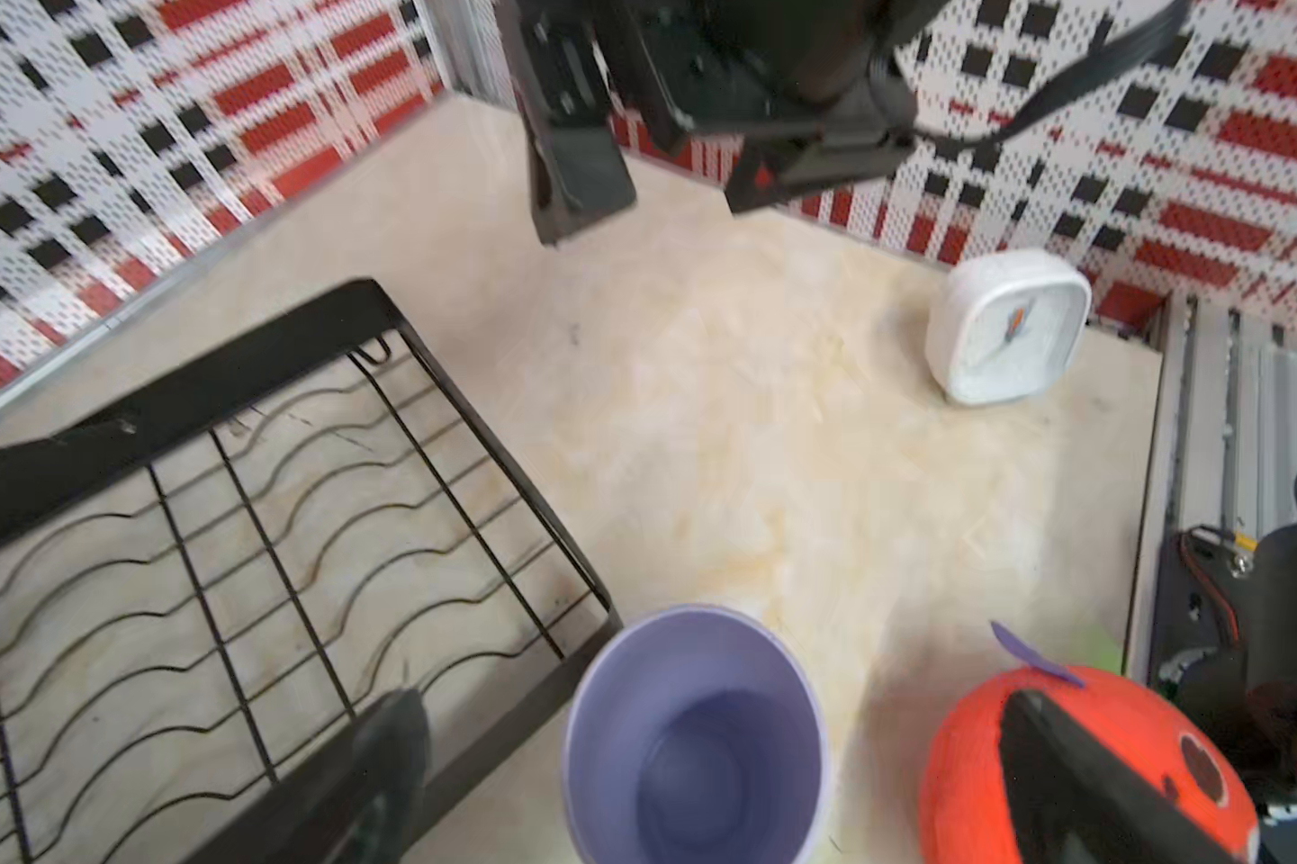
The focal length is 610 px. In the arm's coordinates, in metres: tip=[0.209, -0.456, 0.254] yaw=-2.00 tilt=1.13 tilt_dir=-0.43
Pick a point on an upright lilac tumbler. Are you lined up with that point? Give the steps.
Upright lilac tumbler: pixel (694, 773)
Spot straight below the gripper: (706, 834)
Gap right in the image ≈ -0.006 m
Gap up in the image ≈ 0.023 m
Image right, in the arm's axes = (cos(yaw), sin(yaw)) = (cos(-2.00), sin(-2.00)) = (-0.416, -0.909)
Image up, in the arm's axes = (-sin(yaw), cos(yaw)) = (0.909, -0.416)
Move = gap right · image right + gap up · image up = -0.006 · (-0.416, -0.909) + 0.023 · (0.909, -0.416) = (0.023, -0.004) m
Goal = tip + move = (0.209, -0.456) + (0.023, -0.004) = (0.232, -0.460) m
Length of the move = √(0.023² + (-0.004)²) = 0.023 m
Lined up (within 0.02 m)? 0.023 ≥ 0.02, so no
